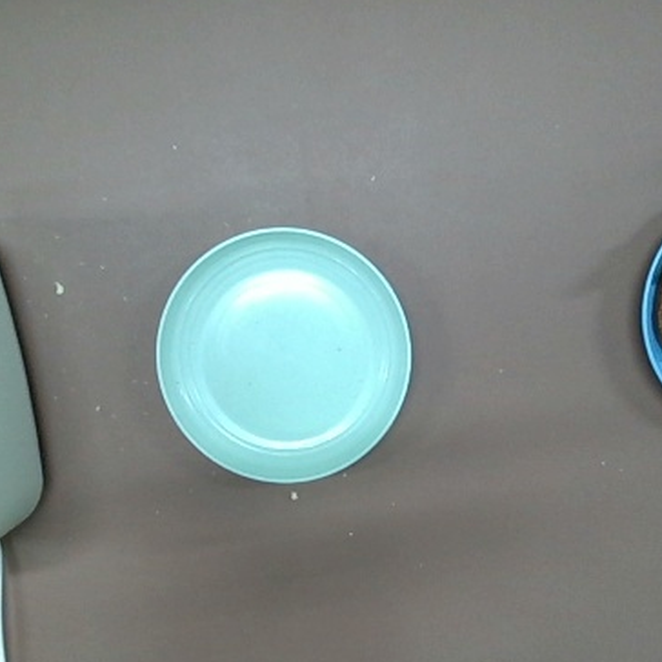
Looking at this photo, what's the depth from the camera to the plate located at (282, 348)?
562 millimetres.

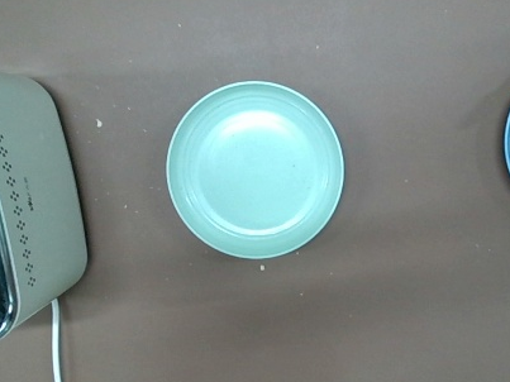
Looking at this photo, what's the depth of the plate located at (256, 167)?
563 millimetres.

